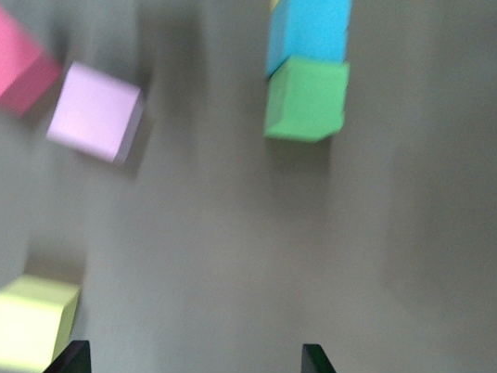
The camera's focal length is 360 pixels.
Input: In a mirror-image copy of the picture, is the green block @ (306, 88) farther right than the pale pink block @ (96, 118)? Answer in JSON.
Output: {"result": "no"}
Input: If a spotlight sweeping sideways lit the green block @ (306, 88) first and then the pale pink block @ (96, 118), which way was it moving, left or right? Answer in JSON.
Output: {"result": "left"}
